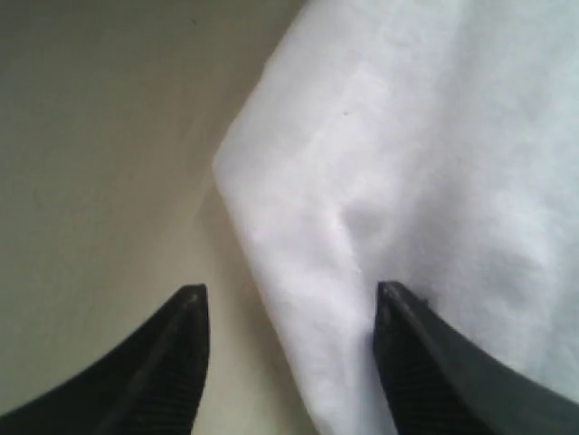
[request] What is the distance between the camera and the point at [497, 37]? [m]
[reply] 0.130m.
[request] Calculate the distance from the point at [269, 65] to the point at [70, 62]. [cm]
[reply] 8.8cm.
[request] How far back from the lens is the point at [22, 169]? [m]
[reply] 0.182m.
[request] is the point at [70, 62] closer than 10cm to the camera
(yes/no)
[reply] No.
